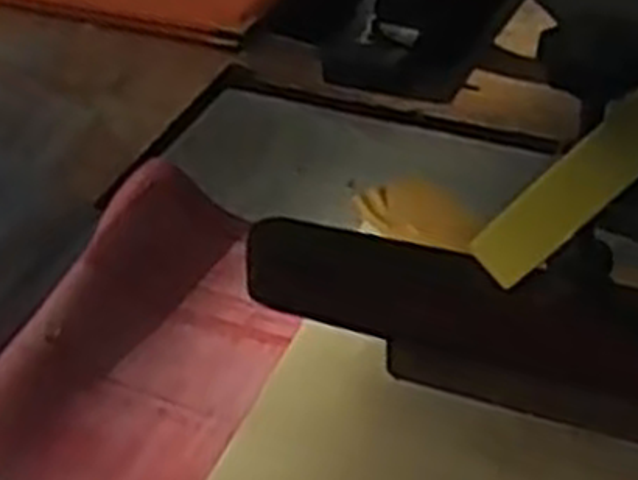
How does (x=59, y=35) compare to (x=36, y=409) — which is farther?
(x=59, y=35)

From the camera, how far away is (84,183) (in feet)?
2.15

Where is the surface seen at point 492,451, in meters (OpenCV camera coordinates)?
(0.069, 0.083, 0.484)

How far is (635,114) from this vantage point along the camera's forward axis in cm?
39.5

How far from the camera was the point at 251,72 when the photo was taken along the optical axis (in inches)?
28.94

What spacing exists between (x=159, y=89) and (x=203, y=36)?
0.05 meters

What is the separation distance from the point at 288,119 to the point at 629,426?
0.31m

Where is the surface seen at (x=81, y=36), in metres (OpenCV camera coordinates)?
(-0.156, -0.133, 0.793)

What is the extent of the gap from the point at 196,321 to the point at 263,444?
0.09 metres

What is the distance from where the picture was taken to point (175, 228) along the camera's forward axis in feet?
1.96

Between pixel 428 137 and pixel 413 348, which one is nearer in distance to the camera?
pixel 413 348

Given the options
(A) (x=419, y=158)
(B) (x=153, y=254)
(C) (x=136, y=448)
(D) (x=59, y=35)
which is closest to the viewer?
(C) (x=136, y=448)

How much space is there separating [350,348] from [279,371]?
0.107 ft

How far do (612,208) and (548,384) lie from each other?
0.303ft

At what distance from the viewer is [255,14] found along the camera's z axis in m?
0.77

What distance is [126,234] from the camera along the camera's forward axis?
1.913ft

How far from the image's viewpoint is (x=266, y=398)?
51.8cm

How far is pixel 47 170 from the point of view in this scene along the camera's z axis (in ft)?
2.00

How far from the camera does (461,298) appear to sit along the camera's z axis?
0.46 meters

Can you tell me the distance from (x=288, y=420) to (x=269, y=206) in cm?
16.4

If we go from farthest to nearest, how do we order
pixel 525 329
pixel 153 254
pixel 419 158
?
pixel 419 158
pixel 153 254
pixel 525 329

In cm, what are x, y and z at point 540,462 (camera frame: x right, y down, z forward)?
(8.7, 8.7, 48.1)
